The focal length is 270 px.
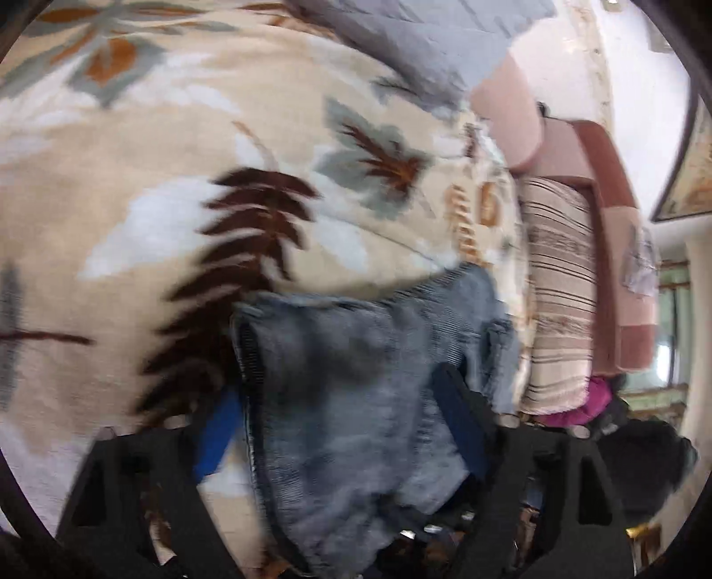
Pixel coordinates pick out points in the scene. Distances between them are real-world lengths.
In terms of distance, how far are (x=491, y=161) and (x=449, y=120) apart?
255mm

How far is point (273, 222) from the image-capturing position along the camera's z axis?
0.136 meters

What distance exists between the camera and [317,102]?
0.167m

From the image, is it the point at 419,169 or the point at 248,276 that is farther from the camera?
the point at 419,169

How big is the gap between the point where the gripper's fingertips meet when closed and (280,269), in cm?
5.6

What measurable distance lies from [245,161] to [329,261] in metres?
0.075

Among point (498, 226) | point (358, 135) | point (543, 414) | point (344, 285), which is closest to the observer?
point (344, 285)

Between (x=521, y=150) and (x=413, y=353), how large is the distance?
83.3 centimetres

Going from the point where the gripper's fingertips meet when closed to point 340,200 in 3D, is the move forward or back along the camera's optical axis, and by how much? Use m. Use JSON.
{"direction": "forward", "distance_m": 0.043}

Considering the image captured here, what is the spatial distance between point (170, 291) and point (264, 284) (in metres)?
0.046

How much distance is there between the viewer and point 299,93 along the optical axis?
0.155 m

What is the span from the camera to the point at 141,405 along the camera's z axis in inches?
3.13

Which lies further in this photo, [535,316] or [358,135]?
[535,316]

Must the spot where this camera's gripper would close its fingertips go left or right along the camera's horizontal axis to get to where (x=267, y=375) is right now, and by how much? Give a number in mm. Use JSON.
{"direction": "left", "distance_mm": 29}

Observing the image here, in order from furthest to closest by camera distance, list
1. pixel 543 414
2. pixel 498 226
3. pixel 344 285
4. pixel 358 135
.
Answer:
pixel 543 414
pixel 498 226
pixel 358 135
pixel 344 285

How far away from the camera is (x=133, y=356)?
8.1 cm

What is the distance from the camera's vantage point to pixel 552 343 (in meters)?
0.589

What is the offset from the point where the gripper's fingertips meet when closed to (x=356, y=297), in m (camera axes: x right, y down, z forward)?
(0.009, -0.031, 0.045)

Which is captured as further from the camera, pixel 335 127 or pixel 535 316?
pixel 535 316

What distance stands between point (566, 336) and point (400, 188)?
73.3 cm

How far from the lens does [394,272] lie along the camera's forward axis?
20.7 centimetres

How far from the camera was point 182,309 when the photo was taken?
9.9cm

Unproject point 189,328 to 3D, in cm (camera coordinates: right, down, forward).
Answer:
(-6.3, 1.5, 10.0)

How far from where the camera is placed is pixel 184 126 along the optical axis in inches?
3.93

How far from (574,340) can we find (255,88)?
0.916 metres

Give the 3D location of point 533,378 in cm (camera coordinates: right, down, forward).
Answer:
(52.1, 23.7, 58.5)

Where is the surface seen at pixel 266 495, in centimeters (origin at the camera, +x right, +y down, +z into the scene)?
(-3.6, 9.8, 10.1)
